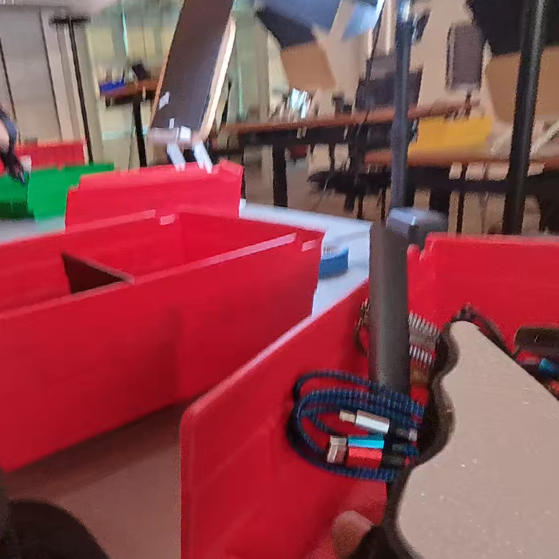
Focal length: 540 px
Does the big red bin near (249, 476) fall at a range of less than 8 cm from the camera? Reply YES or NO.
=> NO
